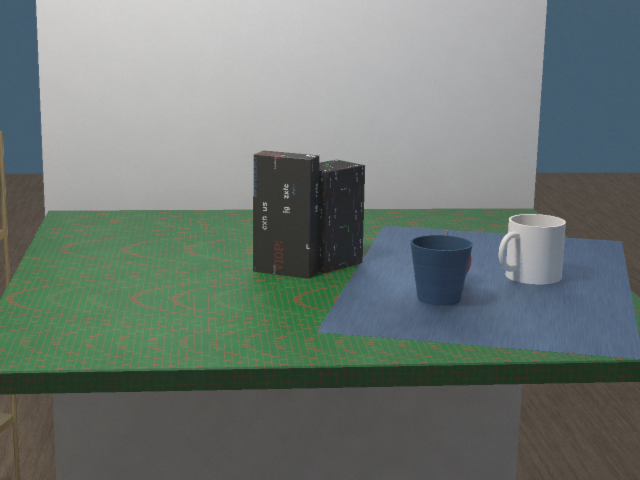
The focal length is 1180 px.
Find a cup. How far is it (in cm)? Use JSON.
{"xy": [440, 267], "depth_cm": 167.2}
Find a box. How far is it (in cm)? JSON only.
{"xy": [340, 215], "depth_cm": 184.6}
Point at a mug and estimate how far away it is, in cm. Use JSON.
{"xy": [533, 249], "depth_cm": 179.5}
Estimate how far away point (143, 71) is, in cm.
220.7
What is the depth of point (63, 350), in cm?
148.8
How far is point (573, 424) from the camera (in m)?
3.145
